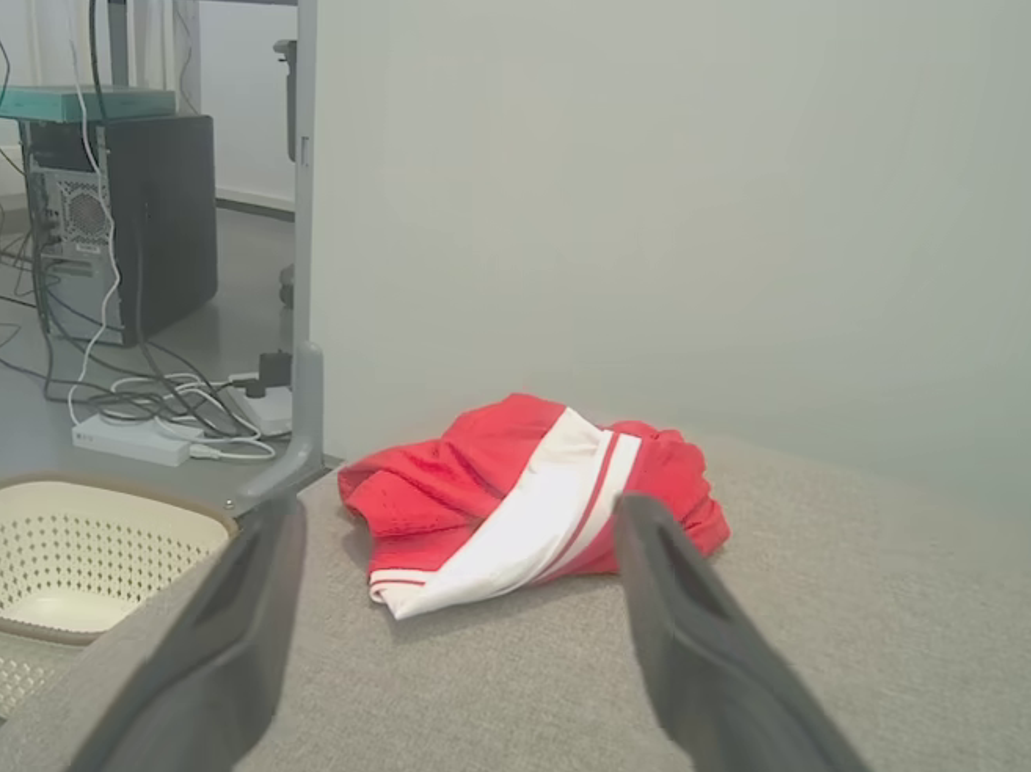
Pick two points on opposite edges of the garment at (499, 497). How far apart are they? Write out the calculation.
Actual size ≈ 16.5 cm
Edges: (367, 525), (702, 455)
Apparent size = √((702 − 367)² + (525 − 455)²) = 342 px
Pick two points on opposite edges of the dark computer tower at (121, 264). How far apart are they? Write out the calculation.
Actual size ≈ 45.4 cm
Edges: (116, 120), (125, 346)
Apparent size = √((125 − 116)² + (346 − 120)²) = 226 px
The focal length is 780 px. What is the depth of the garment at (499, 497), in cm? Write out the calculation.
Distance from the camera = focal length × actual size ÷ apparent size = 780 × 16.5 ÷ 342 = 37.6 cm
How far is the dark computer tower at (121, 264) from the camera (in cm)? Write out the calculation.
Distance from the camera = focal length × actual size ÷ apparent size = 780 × 45.4 ÷ 226 = 156.7 cm
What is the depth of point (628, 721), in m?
0.288
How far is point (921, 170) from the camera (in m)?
0.692
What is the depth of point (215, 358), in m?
1.695
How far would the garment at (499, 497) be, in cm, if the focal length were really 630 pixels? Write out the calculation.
Distance from the camera = focal length × actual size ÷ apparent size = 630 × 16.5 ÷ 342 = 30.4 cm
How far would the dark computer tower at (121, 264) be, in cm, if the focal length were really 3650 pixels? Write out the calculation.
Distance from the camera = focal length × actual size ÷ apparent size = 3650 × 45.4 ÷ 226 = 733.2 cm
